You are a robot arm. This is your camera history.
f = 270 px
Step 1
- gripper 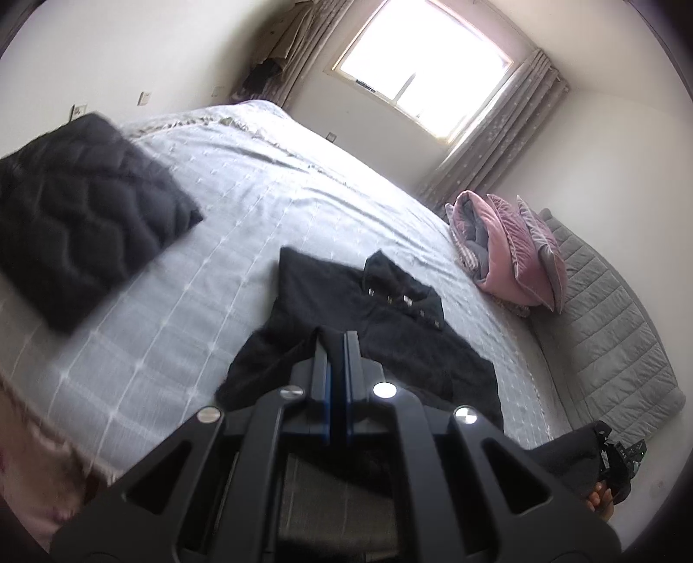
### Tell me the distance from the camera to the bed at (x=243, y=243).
0.472 metres

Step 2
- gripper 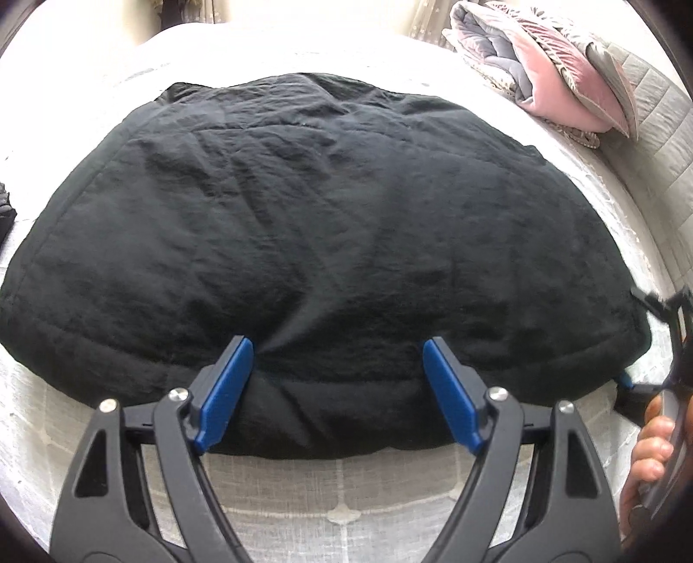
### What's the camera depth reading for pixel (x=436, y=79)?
0.450 metres

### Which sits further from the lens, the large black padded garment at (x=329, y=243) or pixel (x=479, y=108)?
Pixel (x=479, y=108)

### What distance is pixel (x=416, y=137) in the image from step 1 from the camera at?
2.440 metres

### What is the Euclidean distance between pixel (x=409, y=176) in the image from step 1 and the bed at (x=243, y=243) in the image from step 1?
2.609 metres

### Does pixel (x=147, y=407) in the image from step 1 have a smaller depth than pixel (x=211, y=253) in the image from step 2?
No

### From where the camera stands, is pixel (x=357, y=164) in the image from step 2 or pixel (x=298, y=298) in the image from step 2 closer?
Pixel (x=298, y=298) in the image from step 2

